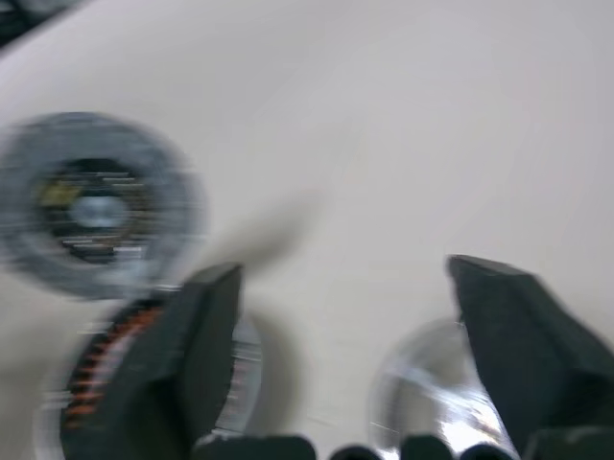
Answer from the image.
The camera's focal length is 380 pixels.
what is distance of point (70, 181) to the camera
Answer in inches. Roughly 6.2 inches.
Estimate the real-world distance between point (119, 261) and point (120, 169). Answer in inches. Roughly 1.6 inches.
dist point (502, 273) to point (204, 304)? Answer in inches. Roughly 2.5 inches.
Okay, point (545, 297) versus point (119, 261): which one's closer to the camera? Point (545, 297).
